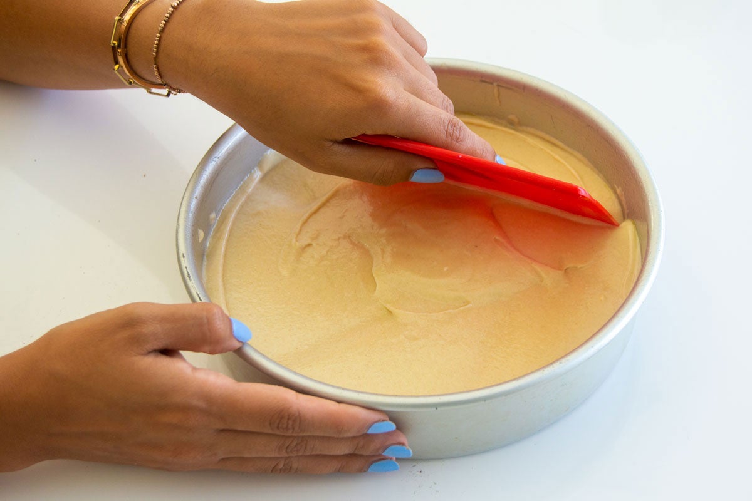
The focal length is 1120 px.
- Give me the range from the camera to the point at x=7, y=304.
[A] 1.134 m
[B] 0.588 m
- B
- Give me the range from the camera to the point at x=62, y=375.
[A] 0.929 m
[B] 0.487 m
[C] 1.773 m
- B
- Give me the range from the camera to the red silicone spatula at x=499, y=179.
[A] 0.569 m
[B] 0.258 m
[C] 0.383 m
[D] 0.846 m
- A
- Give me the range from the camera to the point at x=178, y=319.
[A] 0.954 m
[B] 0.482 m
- B
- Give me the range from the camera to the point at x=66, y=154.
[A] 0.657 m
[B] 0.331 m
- A
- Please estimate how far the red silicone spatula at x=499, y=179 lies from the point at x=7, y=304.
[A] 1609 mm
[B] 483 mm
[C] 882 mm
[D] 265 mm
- D
